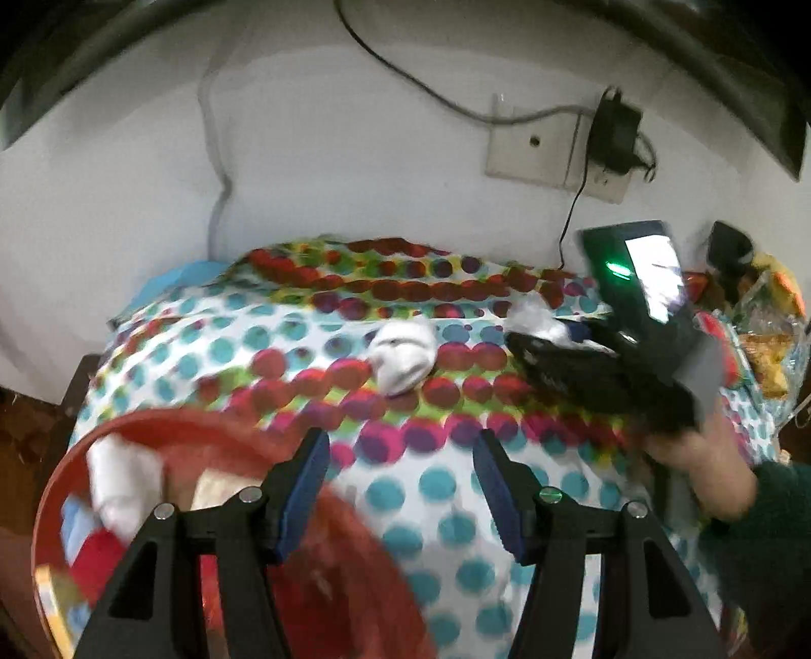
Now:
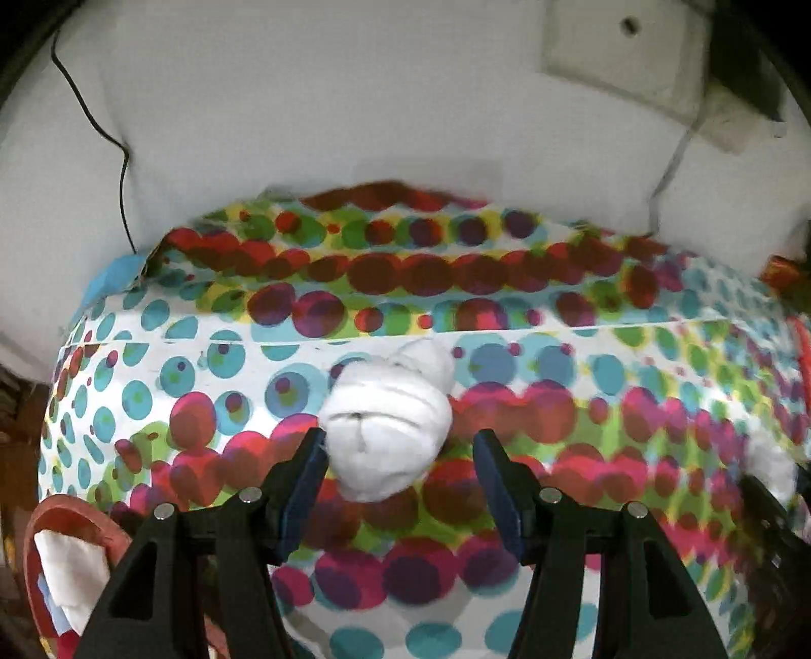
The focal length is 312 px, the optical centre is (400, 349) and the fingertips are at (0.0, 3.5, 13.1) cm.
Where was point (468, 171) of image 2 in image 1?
[440, 233]
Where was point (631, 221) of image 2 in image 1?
[543, 260]
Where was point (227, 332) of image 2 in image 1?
[295, 314]
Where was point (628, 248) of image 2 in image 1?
[544, 275]
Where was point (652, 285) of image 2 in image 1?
[558, 294]
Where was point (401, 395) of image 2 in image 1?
[417, 331]
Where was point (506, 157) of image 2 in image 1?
[463, 225]
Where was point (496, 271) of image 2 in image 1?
[457, 291]
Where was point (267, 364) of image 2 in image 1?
[323, 333]
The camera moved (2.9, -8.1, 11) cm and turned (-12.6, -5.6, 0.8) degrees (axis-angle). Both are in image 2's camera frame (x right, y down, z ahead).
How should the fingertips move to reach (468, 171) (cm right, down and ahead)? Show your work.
Same point in image 1: (440, 233)
Lens distortion: too large to triangulate
Depth by eye ~ 15.6 cm
Right of the camera ~ 3.9 cm
Down from the camera ~ -10.3 cm
From the fingertips = (right, down, depth) - fingertips = (3.9, -10.3, 15.6) - (0.0, 3.5, 13.1) = (3.9, -13.8, 2.5) cm
Would the fingertips close on that exact spot? no
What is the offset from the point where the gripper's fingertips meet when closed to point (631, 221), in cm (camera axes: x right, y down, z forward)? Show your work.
Same point in image 1: (543, 260)
Lens distortion: too large to triangulate
Depth by eye ~ 16.5 cm
Right of the camera ~ 16.7 cm
Down from the camera ~ -9.2 cm
From the fingertips = (right, down, depth) - fingertips = (16.7, -9.2, 16.5) - (0.0, 3.5, 13.1) = (16.7, -12.7, 3.4) cm
Would the fingertips close on that exact spot? no
